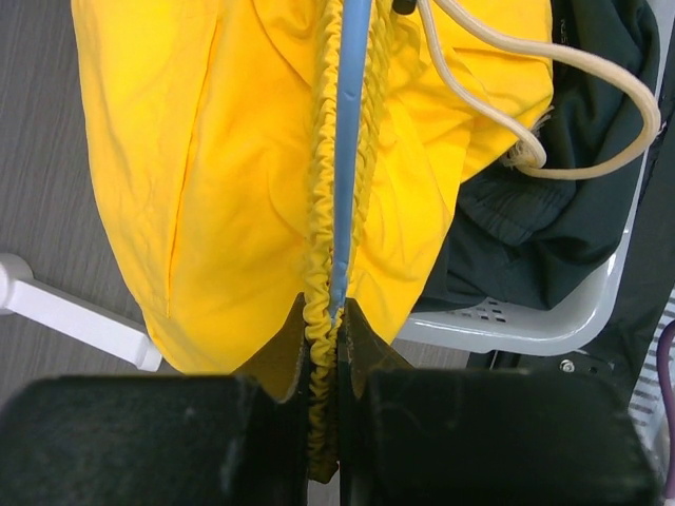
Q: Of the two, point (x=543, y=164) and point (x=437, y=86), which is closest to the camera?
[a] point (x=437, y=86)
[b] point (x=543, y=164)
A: [a]
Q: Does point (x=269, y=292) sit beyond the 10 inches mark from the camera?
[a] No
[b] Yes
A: [a]
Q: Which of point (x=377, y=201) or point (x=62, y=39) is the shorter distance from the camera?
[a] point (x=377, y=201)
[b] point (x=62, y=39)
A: [a]
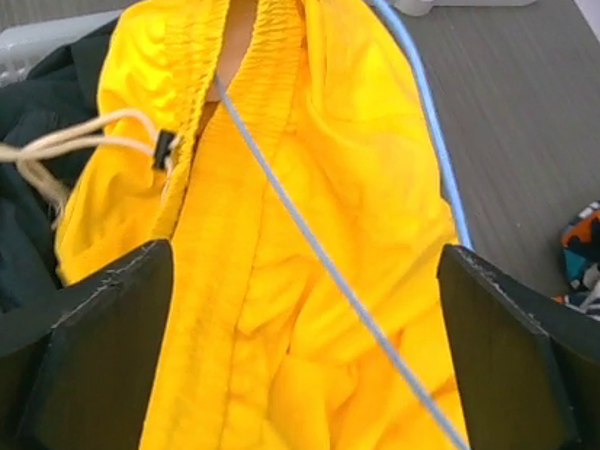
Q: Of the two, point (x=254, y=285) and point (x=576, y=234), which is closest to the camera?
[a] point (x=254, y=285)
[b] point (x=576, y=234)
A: [a]
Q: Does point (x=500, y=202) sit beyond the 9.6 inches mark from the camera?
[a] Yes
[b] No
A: [a]
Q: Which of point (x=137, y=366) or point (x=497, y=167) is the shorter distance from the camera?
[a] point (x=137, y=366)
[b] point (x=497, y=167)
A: [a]
